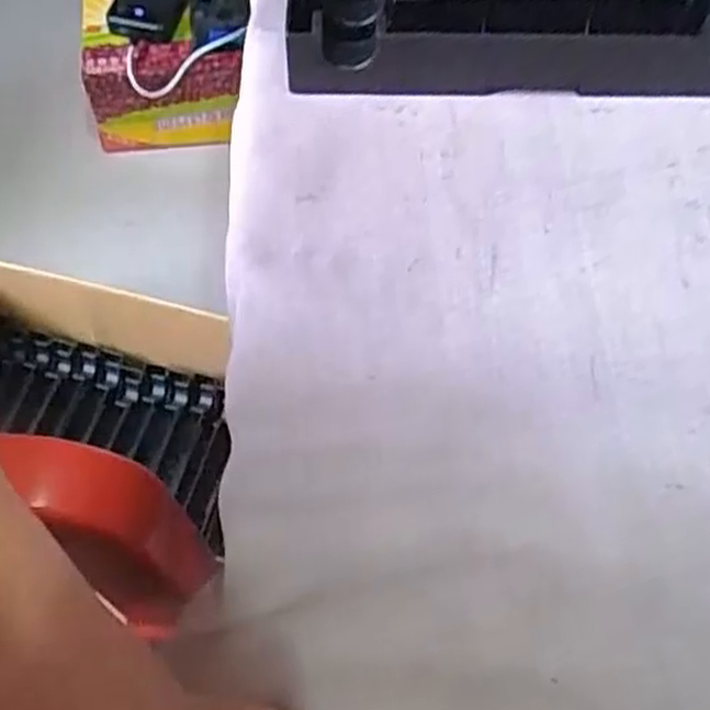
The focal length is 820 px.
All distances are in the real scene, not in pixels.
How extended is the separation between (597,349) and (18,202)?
90.2cm

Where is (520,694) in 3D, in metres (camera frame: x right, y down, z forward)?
(0.047, 0.096, 0.229)

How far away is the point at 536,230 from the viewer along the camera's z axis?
0.32 m

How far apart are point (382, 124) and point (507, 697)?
22.1 cm

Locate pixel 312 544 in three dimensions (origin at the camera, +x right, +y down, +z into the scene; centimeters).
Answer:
(-1.3, 5.8, 24.5)

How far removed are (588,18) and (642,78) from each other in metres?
0.03

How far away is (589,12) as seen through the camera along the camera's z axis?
336 mm

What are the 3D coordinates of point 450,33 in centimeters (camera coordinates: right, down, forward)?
(3.6, -12.3, 33.2)

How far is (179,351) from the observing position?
743mm

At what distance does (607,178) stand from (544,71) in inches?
2.05

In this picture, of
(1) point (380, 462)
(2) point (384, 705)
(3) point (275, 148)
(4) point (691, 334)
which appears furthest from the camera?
(3) point (275, 148)

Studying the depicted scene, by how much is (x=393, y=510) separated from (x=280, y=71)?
193 mm

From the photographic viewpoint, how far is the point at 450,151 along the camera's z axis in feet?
1.10

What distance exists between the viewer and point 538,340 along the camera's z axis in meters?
0.29

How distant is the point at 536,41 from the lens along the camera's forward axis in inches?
13.19

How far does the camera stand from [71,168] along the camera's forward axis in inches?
39.76

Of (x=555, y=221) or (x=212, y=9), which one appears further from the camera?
(x=212, y=9)

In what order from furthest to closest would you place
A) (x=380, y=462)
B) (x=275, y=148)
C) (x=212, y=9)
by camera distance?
(x=212, y=9) > (x=275, y=148) > (x=380, y=462)

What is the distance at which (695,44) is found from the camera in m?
0.33

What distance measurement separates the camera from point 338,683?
0.747ft

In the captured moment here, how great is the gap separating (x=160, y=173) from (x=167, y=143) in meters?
0.04

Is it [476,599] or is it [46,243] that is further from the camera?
[46,243]

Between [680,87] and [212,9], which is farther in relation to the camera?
[212,9]
